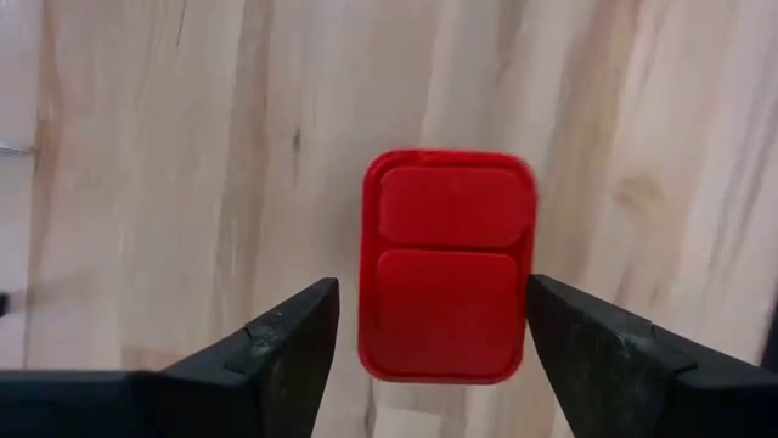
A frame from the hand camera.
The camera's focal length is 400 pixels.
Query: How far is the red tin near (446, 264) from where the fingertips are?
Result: about 0.010 metres
